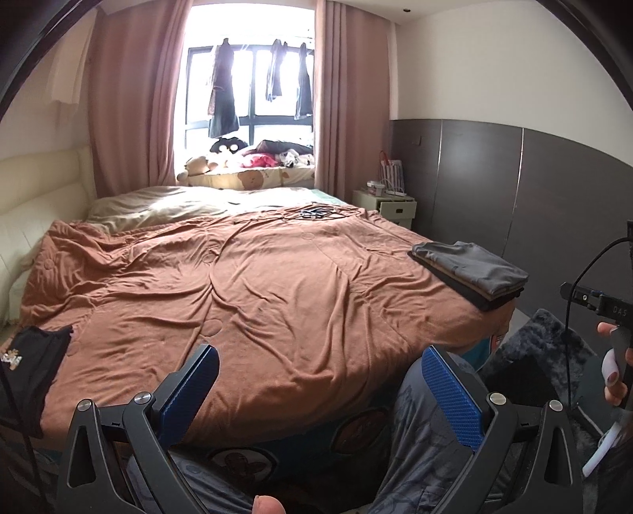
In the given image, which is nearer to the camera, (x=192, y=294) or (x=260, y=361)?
(x=260, y=361)

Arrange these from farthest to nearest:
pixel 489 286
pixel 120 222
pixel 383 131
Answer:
pixel 383 131 > pixel 120 222 > pixel 489 286

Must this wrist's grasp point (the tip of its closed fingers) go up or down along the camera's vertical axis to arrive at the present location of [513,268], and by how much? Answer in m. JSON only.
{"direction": "up", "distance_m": 0.053}

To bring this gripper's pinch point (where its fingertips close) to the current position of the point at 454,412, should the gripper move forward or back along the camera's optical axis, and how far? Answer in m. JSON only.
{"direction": "back", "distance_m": 0.057}

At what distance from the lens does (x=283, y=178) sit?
1896mm

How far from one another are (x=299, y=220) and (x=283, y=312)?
0.66m

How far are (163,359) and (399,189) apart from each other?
2119 millimetres

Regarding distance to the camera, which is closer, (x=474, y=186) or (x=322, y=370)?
(x=322, y=370)

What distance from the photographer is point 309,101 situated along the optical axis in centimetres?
187.8

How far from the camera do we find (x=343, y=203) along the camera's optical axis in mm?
1503

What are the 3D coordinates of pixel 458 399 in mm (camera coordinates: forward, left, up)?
(73, -55, -48)

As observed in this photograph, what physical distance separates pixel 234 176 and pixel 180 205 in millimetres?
744

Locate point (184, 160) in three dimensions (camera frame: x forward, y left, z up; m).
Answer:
(1.544, 1.037, 0.891)

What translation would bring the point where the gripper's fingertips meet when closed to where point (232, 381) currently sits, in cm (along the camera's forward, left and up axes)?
(21.7, 13.6, -13.9)

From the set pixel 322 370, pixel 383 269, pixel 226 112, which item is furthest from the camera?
pixel 226 112

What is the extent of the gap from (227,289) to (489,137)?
5.900ft

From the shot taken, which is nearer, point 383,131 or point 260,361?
point 260,361

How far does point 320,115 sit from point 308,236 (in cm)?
132.8

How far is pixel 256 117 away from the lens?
2030 millimetres

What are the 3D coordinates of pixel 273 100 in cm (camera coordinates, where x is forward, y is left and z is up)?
(187.2, 41.5, 166.6)

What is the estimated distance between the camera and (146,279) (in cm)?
62.9

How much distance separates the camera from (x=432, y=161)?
1685 millimetres

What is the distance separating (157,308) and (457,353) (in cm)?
72.6

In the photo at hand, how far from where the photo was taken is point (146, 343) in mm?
396

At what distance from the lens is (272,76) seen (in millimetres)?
1672

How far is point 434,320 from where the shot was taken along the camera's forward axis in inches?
19.54

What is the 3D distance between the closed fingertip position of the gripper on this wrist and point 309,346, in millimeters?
312
